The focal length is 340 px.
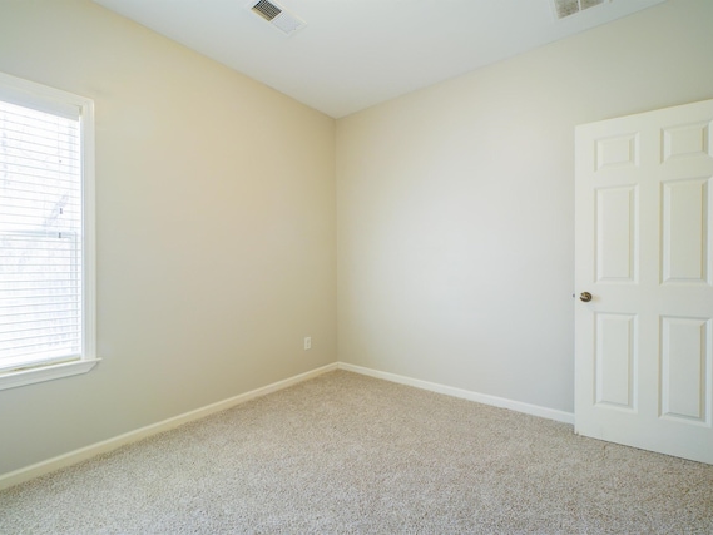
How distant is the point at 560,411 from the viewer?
8.27ft

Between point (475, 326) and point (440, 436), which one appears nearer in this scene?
point (440, 436)

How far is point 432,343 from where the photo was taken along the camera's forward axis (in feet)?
10.5

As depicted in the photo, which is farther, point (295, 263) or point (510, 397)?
point (295, 263)

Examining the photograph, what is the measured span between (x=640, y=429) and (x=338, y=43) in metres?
3.34

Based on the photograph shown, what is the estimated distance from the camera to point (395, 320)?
3.47m

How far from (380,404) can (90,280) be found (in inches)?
89.3

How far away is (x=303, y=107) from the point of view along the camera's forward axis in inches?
138

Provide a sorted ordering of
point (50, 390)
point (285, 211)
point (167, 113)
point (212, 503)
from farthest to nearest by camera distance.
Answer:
point (285, 211)
point (167, 113)
point (50, 390)
point (212, 503)

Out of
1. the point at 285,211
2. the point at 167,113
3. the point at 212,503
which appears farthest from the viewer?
the point at 285,211

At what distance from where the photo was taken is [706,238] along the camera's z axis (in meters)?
1.94

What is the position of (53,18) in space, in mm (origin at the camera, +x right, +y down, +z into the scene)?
(-1747, -1441, 2038)

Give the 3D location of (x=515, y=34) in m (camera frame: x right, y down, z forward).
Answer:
(1.15, -1.68, 2.42)

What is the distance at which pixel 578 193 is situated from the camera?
231 cm

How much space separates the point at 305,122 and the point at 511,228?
2277 millimetres

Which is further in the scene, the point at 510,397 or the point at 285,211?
the point at 285,211

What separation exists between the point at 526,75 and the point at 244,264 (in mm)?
2752

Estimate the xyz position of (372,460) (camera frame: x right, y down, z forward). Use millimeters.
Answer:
(103, 1173, 2080)

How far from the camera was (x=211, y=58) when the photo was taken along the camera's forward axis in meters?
2.74

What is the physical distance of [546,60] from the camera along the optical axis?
8.33 ft

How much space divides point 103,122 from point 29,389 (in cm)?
164

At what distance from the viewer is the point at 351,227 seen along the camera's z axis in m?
3.79

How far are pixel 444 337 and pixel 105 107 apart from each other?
3.06 m
